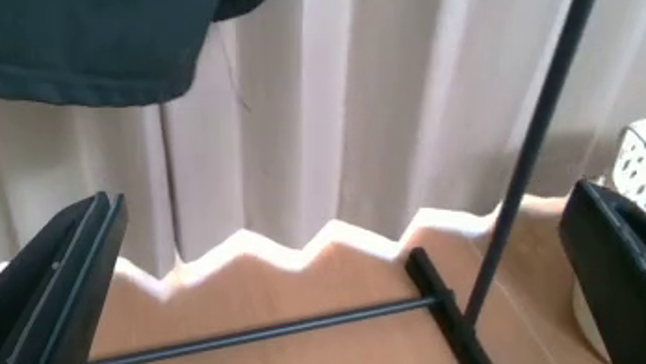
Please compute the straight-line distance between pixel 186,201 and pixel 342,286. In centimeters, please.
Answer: 32.9 centimeters
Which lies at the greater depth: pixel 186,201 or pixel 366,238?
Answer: pixel 366,238
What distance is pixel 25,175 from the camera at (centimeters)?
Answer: 84.3 centimeters
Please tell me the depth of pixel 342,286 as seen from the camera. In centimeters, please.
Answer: 111.4 centimeters
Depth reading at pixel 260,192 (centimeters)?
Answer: 108.7 centimeters
